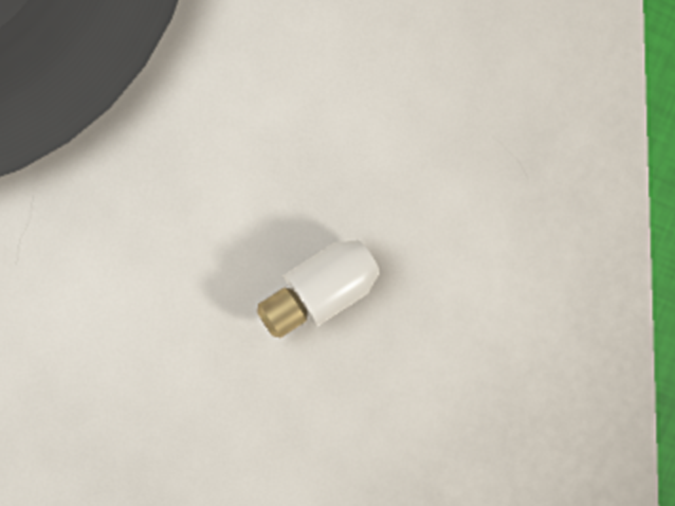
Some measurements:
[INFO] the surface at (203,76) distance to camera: 29.3 centimetres
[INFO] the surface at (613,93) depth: 32.2 centimetres
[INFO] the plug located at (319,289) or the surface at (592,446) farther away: the surface at (592,446)
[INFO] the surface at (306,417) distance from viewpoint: 30.6 centimetres
